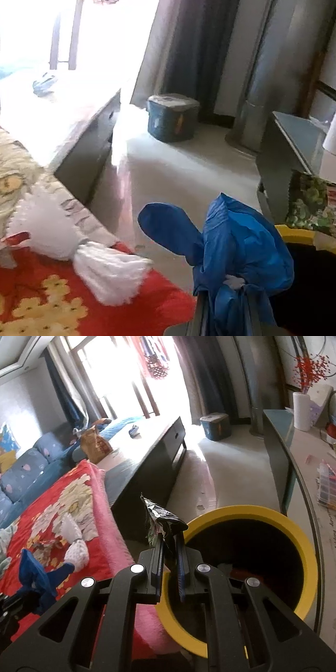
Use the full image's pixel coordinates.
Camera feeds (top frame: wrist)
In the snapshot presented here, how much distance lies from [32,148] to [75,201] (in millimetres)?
530

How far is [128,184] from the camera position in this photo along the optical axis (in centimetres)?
143.7

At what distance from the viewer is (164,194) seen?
54.52 inches

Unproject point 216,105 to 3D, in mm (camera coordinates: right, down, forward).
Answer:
(339, -465, 2145)

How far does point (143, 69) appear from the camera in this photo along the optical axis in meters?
2.014

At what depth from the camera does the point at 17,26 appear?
2.221m

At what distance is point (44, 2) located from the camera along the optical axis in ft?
6.975

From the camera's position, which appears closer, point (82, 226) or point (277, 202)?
point (82, 226)

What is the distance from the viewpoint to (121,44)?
8.409ft

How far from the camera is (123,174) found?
1.507 metres

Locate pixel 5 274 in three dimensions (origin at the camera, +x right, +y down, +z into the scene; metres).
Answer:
(-0.142, 0.079, 0.215)

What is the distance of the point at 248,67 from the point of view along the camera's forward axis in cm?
189.8

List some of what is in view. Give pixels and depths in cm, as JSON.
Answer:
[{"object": "crumpled blue plastic bag", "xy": [233, 244], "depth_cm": 11.7}]

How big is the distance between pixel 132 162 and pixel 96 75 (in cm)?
52.0

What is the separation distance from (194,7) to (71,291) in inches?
76.27

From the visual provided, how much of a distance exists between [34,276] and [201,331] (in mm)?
188

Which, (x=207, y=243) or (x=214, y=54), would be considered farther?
(x=214, y=54)

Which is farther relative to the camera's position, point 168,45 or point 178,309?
point 168,45
